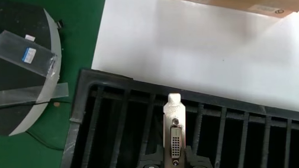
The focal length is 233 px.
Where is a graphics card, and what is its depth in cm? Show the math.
Position in the image: (174, 145)
Endpoints: (164, 149), (184, 150)
Apparent size = √((184 - 164)² + (150 - 149)²) = 20 px
Physical size ≈ 1.3 cm
Depth = focal length × physical size / apparent size = 233 × 1.3 / 20 = 15.1 cm
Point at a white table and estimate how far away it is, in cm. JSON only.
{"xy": [219, 54], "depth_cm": 52.4}
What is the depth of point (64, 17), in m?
1.171
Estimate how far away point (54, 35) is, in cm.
94.6
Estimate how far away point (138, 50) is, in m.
0.496
